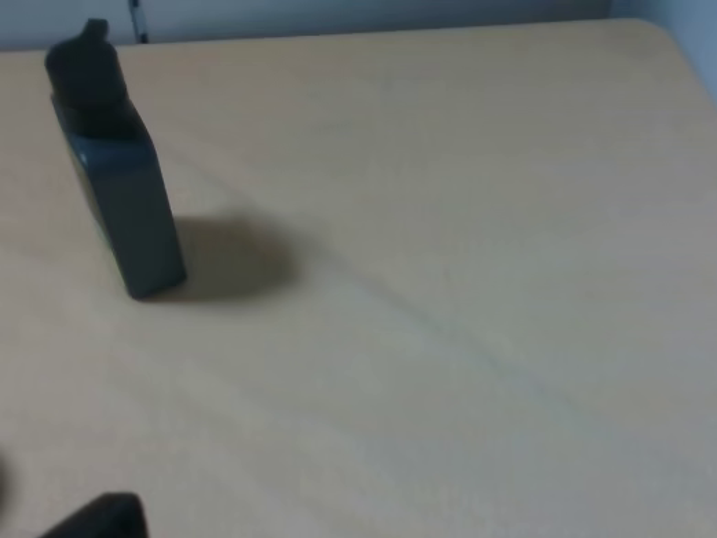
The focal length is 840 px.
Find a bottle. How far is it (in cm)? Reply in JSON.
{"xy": [102, 127], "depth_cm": 39.3}
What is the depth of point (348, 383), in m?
0.45
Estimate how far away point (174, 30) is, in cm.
64.5
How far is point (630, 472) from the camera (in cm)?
42.9
